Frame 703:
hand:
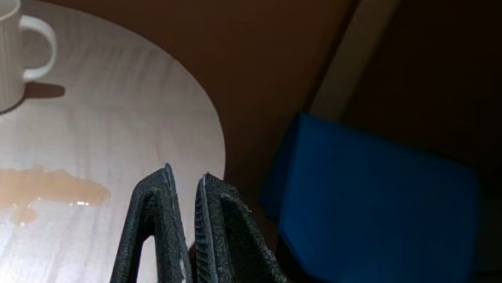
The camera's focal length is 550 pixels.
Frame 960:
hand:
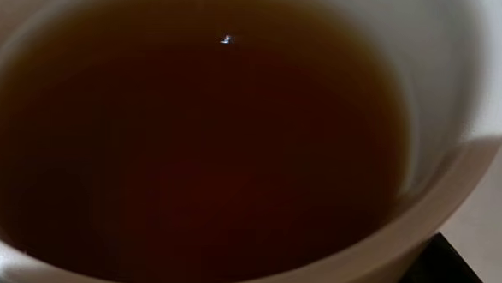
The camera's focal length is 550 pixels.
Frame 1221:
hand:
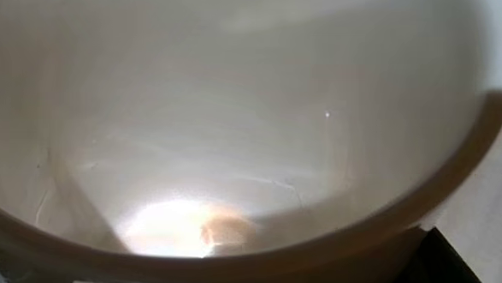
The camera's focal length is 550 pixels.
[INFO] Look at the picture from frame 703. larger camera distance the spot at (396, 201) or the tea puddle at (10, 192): the spot at (396, 201)
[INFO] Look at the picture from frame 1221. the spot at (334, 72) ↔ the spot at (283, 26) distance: 1.2 centimetres
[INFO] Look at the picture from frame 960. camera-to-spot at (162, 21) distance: 10.0 centimetres
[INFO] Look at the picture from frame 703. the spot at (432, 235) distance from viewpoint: 82.8 centimetres
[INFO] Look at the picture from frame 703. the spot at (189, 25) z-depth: 81.8 centimetres
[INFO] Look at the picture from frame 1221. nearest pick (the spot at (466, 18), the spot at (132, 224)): the spot at (466, 18)
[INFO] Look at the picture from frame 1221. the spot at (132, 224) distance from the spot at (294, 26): 6.2 centimetres
